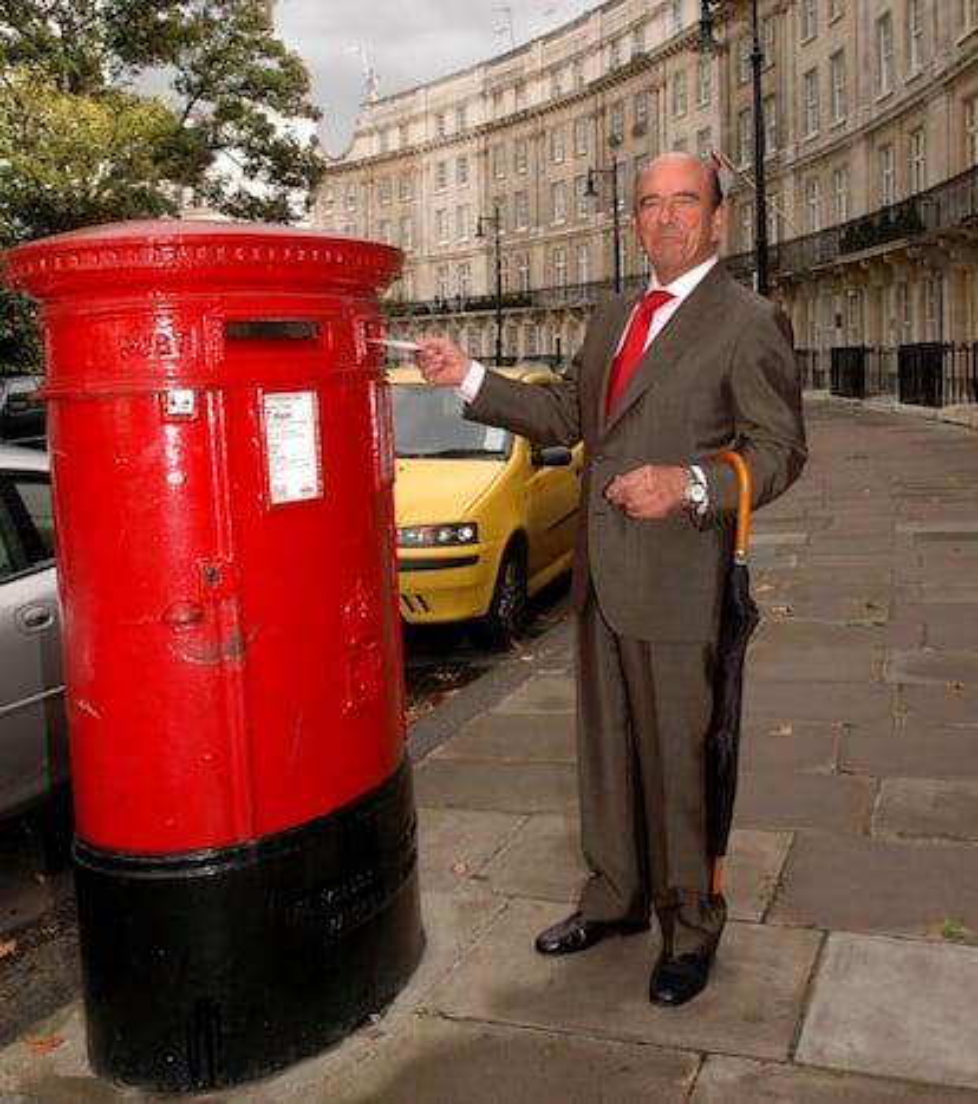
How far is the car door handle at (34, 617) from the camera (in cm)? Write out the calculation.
Edges: (18, 617), (55, 617)
True size ≈ 13.2 cm
Size in the image = 55 − 18 = 37 px
Focal length ≈ 1330 px
Distance = focal length × true size / size in the image = 1330 × 13.2 / 37 = 474.5 cm
